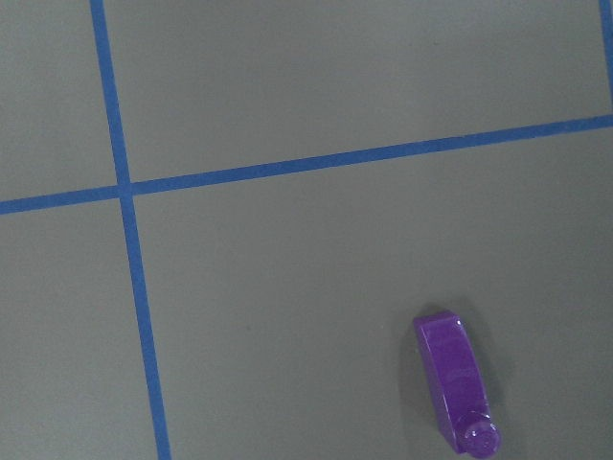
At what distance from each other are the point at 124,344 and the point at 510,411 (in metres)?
0.32

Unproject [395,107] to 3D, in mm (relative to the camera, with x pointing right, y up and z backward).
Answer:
(70, 100, -355)

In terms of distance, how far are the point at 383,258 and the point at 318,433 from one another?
149mm

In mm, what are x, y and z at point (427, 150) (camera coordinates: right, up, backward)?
(97, 66, -357)

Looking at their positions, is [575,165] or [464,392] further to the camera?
[575,165]

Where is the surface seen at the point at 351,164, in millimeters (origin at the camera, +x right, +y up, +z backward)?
(35, 54, -354)

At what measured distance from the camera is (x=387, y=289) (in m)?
0.36

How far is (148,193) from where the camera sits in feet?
1.13

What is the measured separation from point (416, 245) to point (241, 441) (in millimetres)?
208

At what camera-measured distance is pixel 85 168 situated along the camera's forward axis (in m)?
0.34

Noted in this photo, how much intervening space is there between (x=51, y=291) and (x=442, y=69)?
0.35 metres

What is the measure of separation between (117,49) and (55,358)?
0.24 metres

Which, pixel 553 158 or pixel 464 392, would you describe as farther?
pixel 553 158

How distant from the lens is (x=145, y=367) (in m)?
0.35

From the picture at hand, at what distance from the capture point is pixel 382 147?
0.35m

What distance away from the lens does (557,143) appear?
1.194 ft

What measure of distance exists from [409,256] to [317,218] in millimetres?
80

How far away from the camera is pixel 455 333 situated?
33.9cm

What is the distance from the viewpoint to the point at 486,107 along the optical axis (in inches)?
14.16

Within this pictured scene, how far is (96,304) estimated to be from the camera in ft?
1.13

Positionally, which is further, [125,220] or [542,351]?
[542,351]
